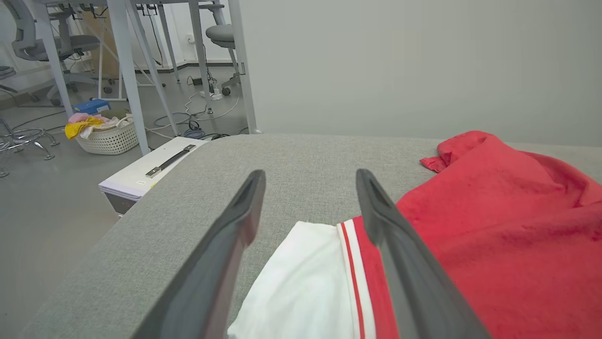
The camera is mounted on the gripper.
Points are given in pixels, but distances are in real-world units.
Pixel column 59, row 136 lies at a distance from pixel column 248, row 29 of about 158.9 centimetres.
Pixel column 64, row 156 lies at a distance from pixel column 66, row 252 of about 78.7 centimetres.
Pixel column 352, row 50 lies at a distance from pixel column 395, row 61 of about 11.5 centimetres.
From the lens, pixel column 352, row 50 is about 58.6 centimetres away.
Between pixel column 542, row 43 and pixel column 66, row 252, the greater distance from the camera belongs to pixel column 66, row 252.
